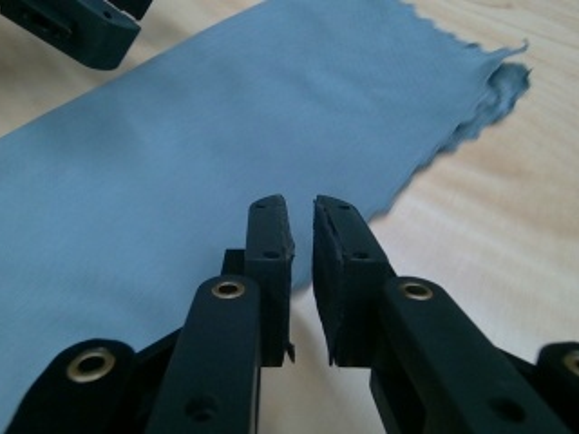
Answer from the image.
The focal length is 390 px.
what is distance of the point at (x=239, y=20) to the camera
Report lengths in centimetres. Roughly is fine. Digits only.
21

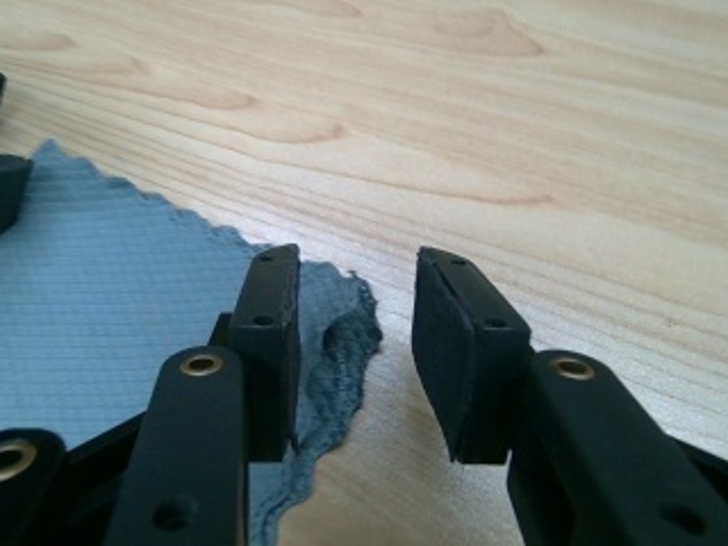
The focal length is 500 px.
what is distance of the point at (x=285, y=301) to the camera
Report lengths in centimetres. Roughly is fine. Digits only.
8

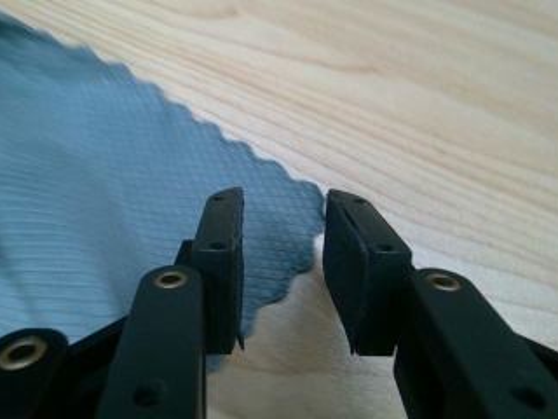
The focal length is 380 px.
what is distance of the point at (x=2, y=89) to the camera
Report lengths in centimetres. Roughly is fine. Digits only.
12

